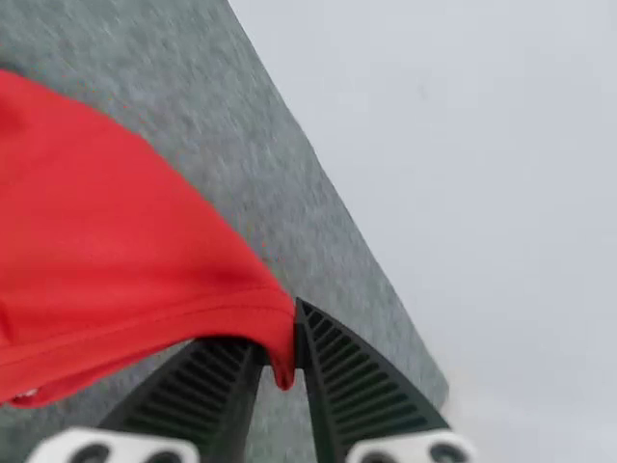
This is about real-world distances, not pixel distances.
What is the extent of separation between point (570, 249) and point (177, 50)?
13.38 inches

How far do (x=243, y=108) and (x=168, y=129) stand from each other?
0.236ft

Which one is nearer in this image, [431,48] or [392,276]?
[431,48]

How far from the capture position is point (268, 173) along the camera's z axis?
1.243 ft

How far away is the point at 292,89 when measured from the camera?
1.250ft

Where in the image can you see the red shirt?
(107, 271)

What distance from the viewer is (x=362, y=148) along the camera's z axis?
1.280ft

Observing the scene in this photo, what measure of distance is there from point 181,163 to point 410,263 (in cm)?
25.8

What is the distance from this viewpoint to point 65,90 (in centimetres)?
26.9

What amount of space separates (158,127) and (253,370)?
24.9 centimetres

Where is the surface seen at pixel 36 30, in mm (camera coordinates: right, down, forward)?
(-168, -120, 258)

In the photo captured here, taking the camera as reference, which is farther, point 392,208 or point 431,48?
point 392,208

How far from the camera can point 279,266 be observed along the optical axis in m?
0.386

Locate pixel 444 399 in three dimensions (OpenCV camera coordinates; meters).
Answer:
(0.168, 0.221, 0.575)

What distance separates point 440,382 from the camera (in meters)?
0.570

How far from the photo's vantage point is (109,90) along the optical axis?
28.8 centimetres

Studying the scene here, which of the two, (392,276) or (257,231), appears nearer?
(257,231)

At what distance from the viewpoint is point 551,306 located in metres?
0.400
